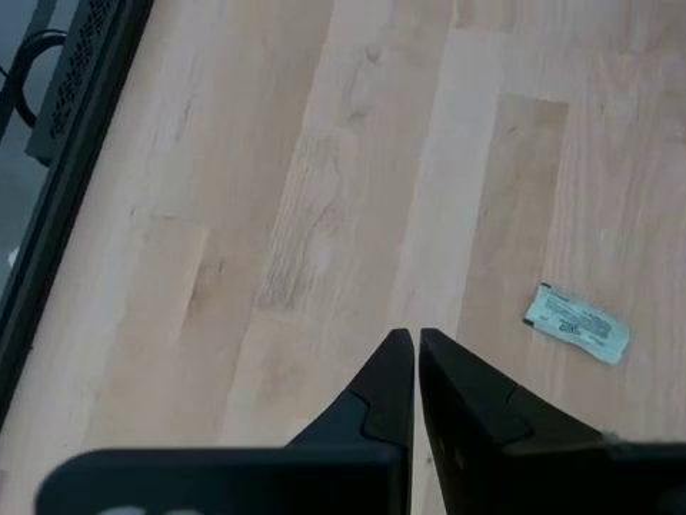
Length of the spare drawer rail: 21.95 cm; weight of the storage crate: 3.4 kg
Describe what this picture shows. A small pale green packet with printed text lies on a light wooden surface, with black gripper jaws at the bottom and a dark frame and a cable at the upper left.
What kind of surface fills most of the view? A light wooden tabletop
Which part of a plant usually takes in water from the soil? The roots usually take in water from the soil.
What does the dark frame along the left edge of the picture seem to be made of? It seems to be made of black metal.
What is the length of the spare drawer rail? The spare drawer rail is 21.95 cm long.
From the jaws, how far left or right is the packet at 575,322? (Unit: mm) Right by 118 millimeters.
